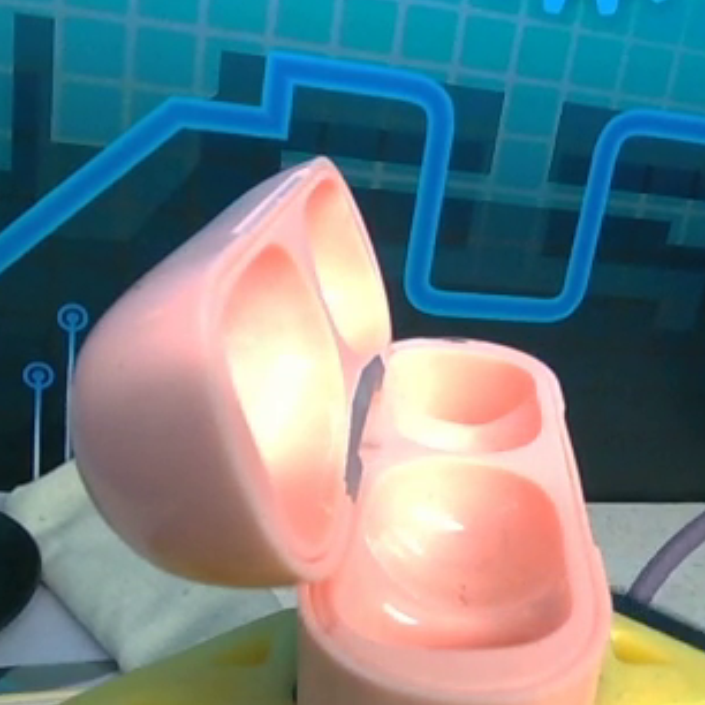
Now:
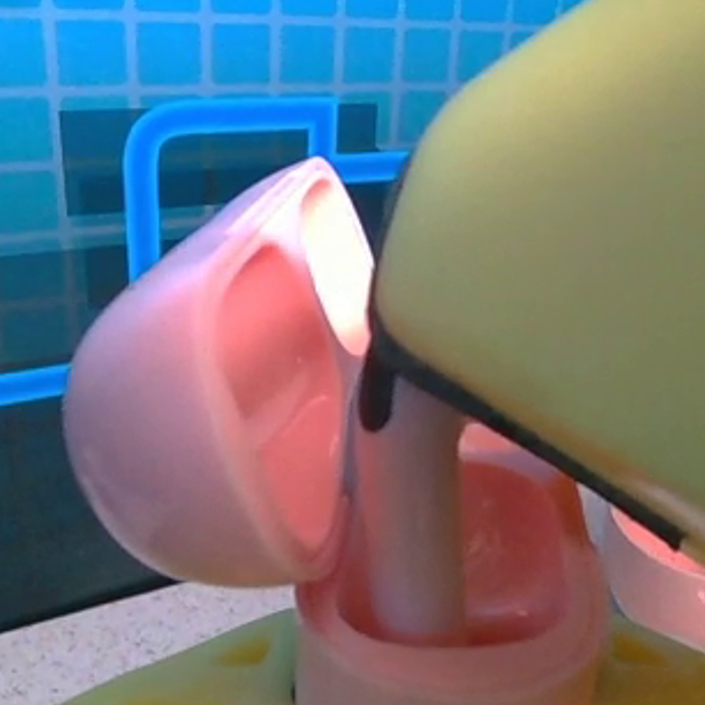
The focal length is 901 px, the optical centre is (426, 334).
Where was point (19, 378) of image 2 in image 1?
[481, 299]
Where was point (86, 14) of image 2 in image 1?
[600, 34]
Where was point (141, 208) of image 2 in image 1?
[597, 186]
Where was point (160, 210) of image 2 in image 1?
[609, 191]
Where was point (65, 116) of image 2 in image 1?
[567, 106]
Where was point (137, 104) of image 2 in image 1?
[615, 106]
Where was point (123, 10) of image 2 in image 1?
[625, 35]
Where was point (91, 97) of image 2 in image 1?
[586, 95]
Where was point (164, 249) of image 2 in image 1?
[604, 222]
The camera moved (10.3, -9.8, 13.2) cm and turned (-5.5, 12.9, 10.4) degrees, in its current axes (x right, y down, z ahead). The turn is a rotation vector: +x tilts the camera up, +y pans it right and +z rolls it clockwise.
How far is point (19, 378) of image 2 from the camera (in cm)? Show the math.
Same point in image 1: (481, 299)
Lens distortion: small
Without the rotation = (481, 299) rotated by (5.5, -12.9, -10.4) degrees = (262, 220)
Parallax in x = 262 − 19 = 243 px
Pixels from centre = 262 − 426 = -164 px
Depth = (focal length × move right − pixels from centre × move ahead) ÷ parallax = (901 × 10.3 − (-164) × 13.2) ÷ 243 = (9280.3 − (-2164.8)) ÷ 243 = 11445.1 ÷ 243 = 47.1 cm
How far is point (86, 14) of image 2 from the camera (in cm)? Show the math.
Same point in image 1: (600, 34)
Lens distortion: small
Without the rotation = (600, 34) rotated by (5.5, -12.9, -10.4) degrees = (332, -70)
Parallax in x = 332 − 86 = 246 px
Pixels from centre = 332 − 426 = -94 px
Depth = (focal length × move right − pixels from centre × move ahead) ÷ parallax = (901 × 10.3 − (-94) × 13.2) ÷ 246 = (9280.3 − (-1240.8)) ÷ 246 = 10521.1 ÷ 246 = 42.8 cm
